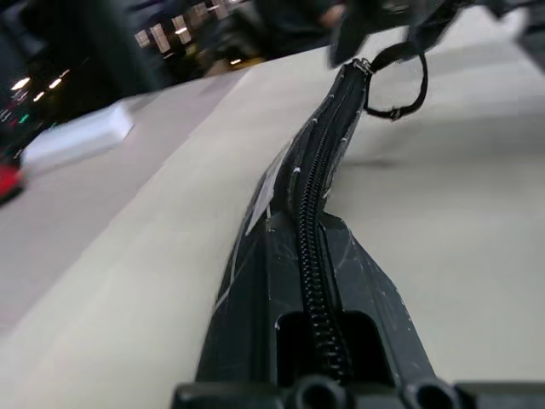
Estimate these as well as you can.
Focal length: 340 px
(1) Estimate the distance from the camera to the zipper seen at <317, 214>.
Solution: 8.5 centimeters
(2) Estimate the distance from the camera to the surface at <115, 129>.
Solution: 55.7 centimeters
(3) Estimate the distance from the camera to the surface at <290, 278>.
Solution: 6.7 centimeters
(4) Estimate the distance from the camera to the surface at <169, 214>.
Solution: 31.4 centimeters
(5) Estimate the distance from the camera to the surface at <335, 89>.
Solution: 15.5 centimeters
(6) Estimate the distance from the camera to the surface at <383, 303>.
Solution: 6.4 centimeters
